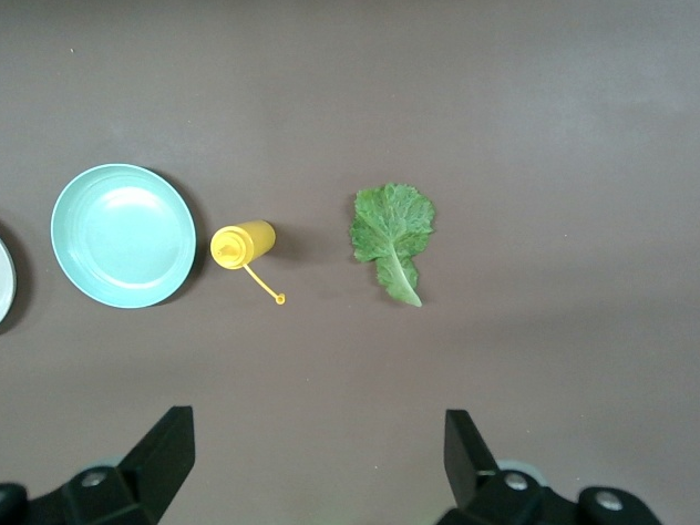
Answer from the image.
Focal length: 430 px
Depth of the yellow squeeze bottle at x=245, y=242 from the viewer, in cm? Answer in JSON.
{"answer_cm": 46.1}
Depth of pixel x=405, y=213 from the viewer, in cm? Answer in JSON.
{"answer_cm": 58.8}
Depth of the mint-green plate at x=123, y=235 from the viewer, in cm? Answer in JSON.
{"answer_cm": 60.3}
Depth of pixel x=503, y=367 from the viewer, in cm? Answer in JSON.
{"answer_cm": 63.6}
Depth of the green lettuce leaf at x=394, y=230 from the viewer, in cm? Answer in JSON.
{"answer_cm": 58.5}
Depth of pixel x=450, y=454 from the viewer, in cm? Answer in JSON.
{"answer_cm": 13.9}
